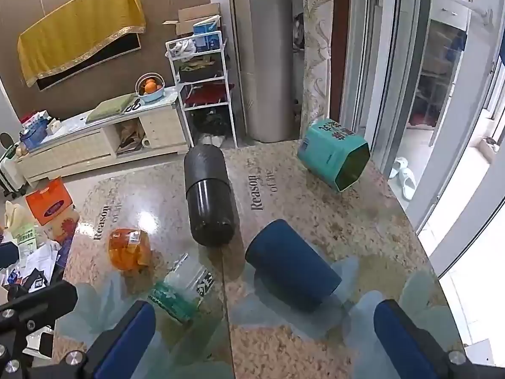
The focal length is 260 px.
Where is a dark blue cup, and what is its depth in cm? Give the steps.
Pixel: (281, 256)
Endpoints: (258, 233), (323, 300)
Apparent span = √((323 − 258)² + (300 − 233)²) = 93 px
Real span ≈ 11.4 cm
Depth = focal length × real span / apparent span = 260 × 11.4 / 93 = 31.9 cm
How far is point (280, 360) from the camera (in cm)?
29.7
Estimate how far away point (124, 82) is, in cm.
156.1
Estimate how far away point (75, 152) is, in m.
1.587
